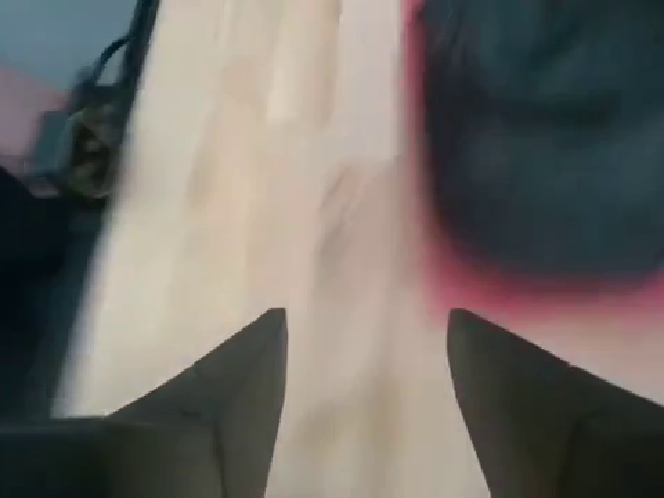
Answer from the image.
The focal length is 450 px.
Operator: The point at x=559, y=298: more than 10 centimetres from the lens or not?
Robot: yes
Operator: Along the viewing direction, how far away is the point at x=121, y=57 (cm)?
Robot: 36.2 centimetres
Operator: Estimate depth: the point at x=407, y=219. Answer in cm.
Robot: 28.5 centimetres
